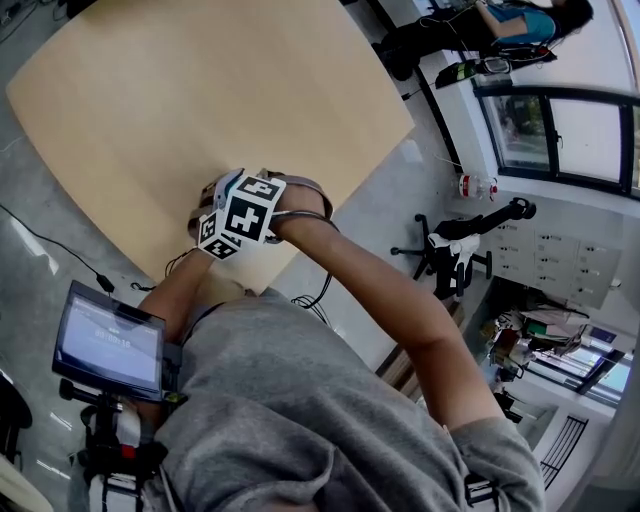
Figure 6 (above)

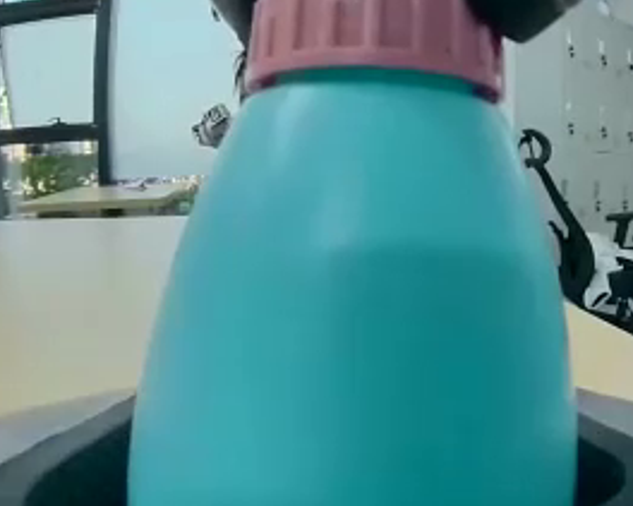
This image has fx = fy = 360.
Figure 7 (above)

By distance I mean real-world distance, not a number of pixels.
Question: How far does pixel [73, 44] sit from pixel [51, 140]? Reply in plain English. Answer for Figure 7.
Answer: The direct distance between pixel [51, 140] and pixel [73, 44] works out to 0.64 m.

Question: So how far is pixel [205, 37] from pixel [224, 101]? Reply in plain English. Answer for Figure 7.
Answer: Measured point to point, pixel [205, 37] and pixel [224, 101] are 0.44 m apart.

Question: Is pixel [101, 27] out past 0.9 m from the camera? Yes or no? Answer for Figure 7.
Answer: Yes.

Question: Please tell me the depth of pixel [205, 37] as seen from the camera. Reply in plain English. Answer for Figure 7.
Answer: As far as I can tell, pixel [205, 37] is 2.01 m from the camera.

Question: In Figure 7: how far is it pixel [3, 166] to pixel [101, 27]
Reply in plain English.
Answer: Straight-line distance, pixel [3, 166] to pixel [101, 27]: 1.15 m.

